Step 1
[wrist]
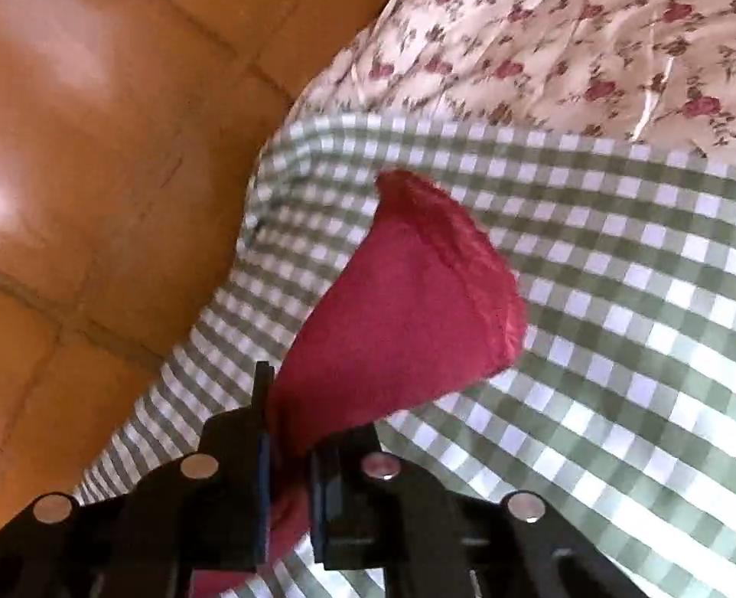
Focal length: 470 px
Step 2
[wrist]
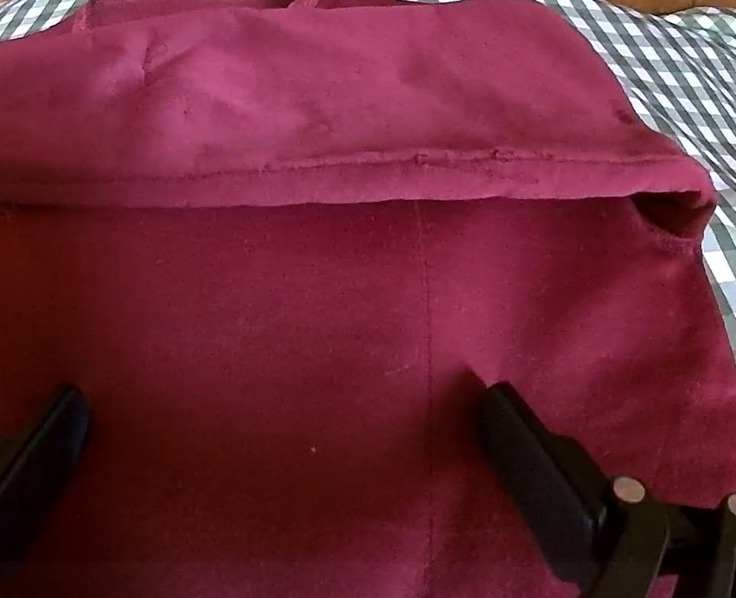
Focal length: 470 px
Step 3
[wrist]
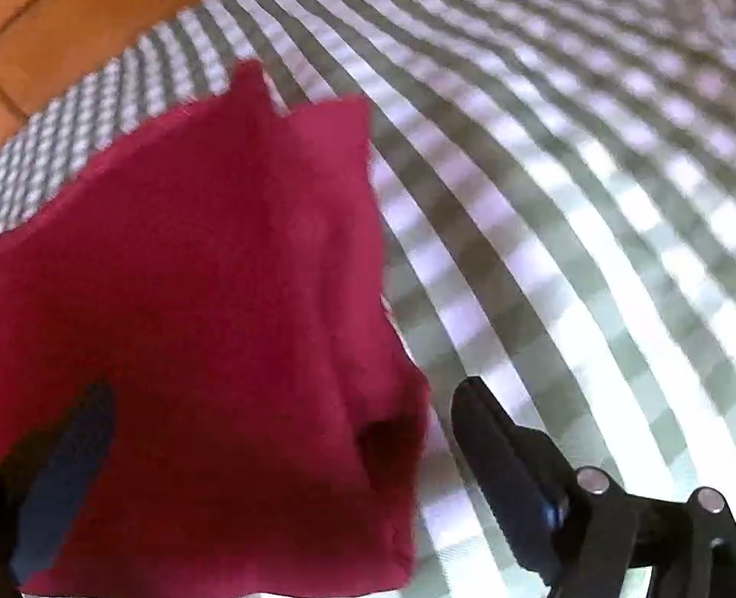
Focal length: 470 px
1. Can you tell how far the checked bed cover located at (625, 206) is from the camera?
Roughly 16.5 centimetres.
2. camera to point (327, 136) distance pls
21.6 centimetres or so.
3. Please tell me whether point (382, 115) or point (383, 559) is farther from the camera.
The farther one is point (382, 115).
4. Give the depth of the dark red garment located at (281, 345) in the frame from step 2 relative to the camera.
Its depth is about 11.9 centimetres.
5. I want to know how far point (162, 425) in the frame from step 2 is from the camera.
It's 10.4 centimetres away.
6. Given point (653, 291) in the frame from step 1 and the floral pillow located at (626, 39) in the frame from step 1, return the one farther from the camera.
I think the floral pillow located at (626, 39) in the frame from step 1.
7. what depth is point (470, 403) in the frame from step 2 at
The camera is 11.7 centimetres from point (470, 403) in the frame from step 2.
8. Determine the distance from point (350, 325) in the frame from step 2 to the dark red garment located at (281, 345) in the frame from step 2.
It comes to 1.9 centimetres.
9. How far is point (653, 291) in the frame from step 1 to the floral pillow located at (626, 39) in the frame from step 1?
Best guess: 23.5 centimetres.
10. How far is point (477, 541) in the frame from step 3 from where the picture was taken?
The depth is 12.6 centimetres.
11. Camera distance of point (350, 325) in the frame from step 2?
I'd estimate 12.5 centimetres.
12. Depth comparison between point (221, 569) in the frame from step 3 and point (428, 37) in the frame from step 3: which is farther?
Point (428, 37) in the frame from step 3 lies farther out.
